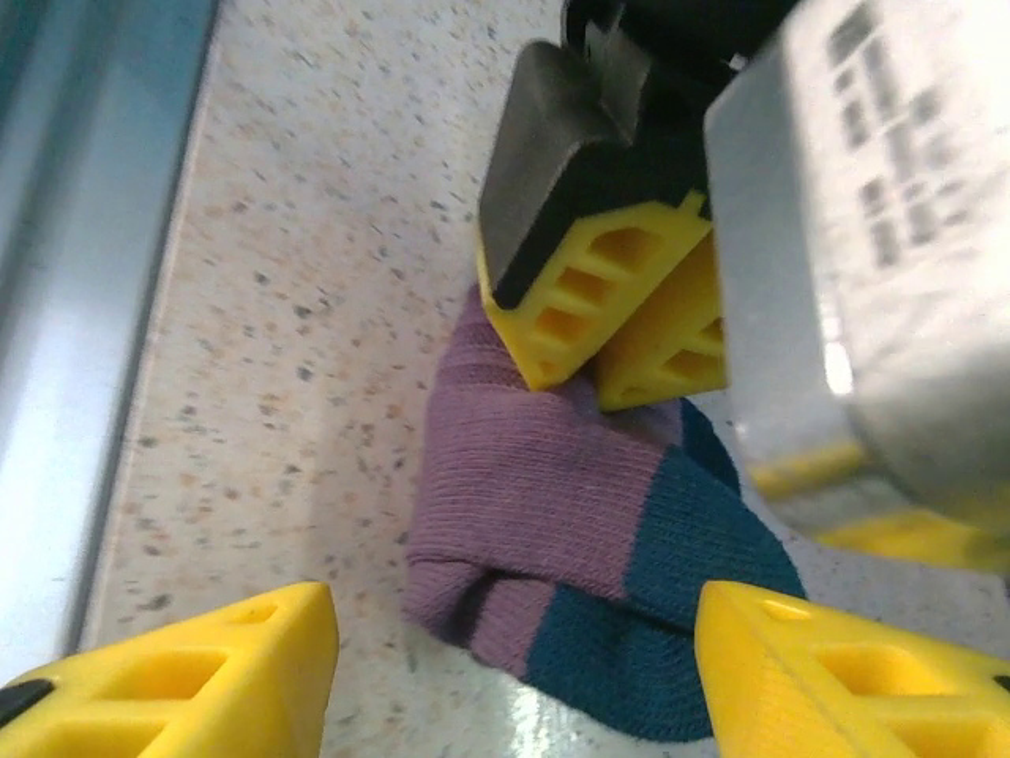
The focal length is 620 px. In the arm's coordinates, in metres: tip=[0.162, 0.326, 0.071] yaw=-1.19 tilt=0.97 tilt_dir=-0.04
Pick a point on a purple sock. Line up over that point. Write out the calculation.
Purple sock: at (573, 529)
Going straight down, the gripper lands at: (422, 621)
Gap right in the picture ≈ 0.020 m
Gap up in the picture ≈ 0.016 m
Picture right, in the arm's axes = (cos(yaw), sin(yaw)) = (cos(-1.19), sin(-1.19)) = (0.372, -0.928)
Picture up, in the arm's axes = (-sin(yaw), cos(yaw)) = (0.928, 0.372)
Move = gap right * picture right + gap up * picture up = 0.020 * (0.372, -0.928) + 0.016 * (0.928, 0.372) = (0.022, -0.013) m
Target = tip + move = (0.162, 0.326) + (0.022, -0.013) = (0.184, 0.313) m
Length of the move = sqrt(0.022^2 + (-0.013)^2) = 0.026 m
Lined up to begin with (within 0.02 m)? 0.026 >= 0.02, so no
